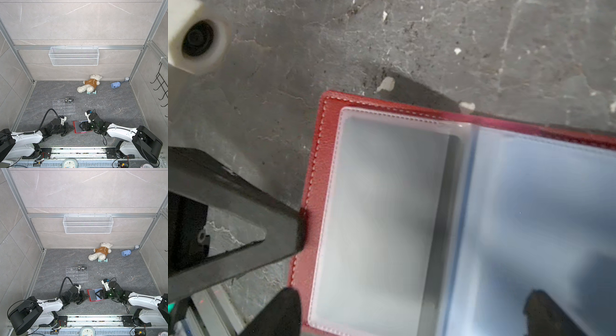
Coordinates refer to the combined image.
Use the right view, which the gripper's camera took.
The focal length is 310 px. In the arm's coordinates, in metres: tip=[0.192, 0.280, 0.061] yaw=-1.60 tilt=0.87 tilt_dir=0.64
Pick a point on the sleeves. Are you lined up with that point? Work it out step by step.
Sleeves: at (590, 232)
Where the gripper would land if it went straight down: (471, 271)
Error right in the picture ≈ 0.045 m
Error up in the picture ≈ 0.018 m
Picture right, in the arm's axes = (cos(yaw), sin(yaw)) = (cos(-1.60), sin(-1.60)) = (-0.029, -1.000)
Picture up, in the arm's axes = (-sin(yaw), cos(yaw)) = (1.000, -0.029)
Move = error right × picture right + error up × picture up = 0.045 × (-0.029, -1.000) + 0.018 × (1.000, -0.029) = (0.017, -0.046) m
Goal = tip + move = (0.192, 0.280) + (0.017, -0.046) = (0.209, 0.234) m
Distance to move = √(0.017² + (-0.046)²) = 0.049 m
Lined up (within 0.02 m)? 0.049 ≥ 0.02, so no
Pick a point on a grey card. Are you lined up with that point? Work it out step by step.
Grey card: at (387, 223)
Where the gripper would land if it went straight down: (471, 271)
Error right in the picture ≈ -0.033 m
Error up in the picture ≈ 0.017 m
Picture right, in the arm's axes = (cos(yaw), sin(yaw)) = (cos(-1.60), sin(-1.60)) = (-0.029, -1.000)
Picture up, in the arm's axes = (-sin(yaw), cos(yaw)) = (1.000, -0.029)
Move = error right × picture right + error up × picture up = -0.033 × (-0.029, -1.000) + 0.017 × (1.000, -0.029) = (0.018, 0.033) m
Goal = tip + move = (0.192, 0.280) + (0.018, 0.033) = (0.210, 0.313) m
Distance to move = √(0.018² + 0.033²) = 0.038 m
Lined up (within 0.02 m)? 0.038 ≥ 0.02, so no
